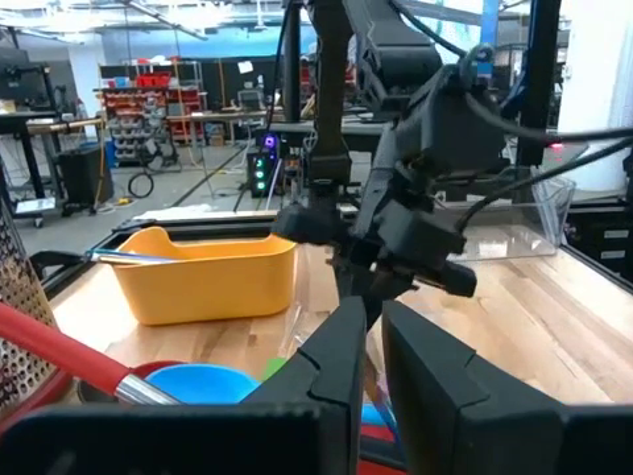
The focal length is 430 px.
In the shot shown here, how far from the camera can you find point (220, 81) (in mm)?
4430

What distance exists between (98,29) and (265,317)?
4823mm

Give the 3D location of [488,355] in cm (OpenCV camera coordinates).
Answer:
(17.9, 12.3, 43.4)

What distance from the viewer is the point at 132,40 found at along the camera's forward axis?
4.367m

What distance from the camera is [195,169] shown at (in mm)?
4416

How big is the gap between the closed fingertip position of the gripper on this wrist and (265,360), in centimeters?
35.0

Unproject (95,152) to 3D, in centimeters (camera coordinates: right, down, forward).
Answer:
(-185.4, -71.3, 365.0)

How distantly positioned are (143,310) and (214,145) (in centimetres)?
436.2

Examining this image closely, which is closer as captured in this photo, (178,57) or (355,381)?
(355,381)

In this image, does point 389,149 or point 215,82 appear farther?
point 215,82

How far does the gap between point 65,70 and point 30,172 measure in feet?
3.885

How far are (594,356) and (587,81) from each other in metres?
3.873

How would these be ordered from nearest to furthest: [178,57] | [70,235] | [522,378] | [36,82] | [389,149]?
[389,149] < [522,378] < [70,235] < [36,82] < [178,57]

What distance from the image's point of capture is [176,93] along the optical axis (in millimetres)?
4455

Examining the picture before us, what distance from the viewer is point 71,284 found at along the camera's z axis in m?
0.609

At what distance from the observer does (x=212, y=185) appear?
3799 mm

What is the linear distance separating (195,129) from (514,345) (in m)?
4.443

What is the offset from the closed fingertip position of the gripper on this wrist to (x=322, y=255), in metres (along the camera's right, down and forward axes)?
(-0.005, 0.008, 0.566)

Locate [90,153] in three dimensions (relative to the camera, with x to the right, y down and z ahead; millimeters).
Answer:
(-1869, -692, 3595)

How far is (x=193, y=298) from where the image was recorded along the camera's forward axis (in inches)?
19.10

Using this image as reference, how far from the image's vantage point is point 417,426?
0.077 m

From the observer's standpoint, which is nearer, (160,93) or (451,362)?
(451,362)

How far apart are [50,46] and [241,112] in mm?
1904

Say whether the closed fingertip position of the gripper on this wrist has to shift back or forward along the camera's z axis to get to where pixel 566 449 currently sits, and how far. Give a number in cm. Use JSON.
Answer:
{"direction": "back", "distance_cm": 7.3}

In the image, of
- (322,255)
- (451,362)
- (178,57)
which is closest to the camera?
(451,362)

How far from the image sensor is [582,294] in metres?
0.542

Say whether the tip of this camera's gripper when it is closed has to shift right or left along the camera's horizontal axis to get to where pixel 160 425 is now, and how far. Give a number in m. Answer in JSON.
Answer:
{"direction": "left", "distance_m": 0.028}
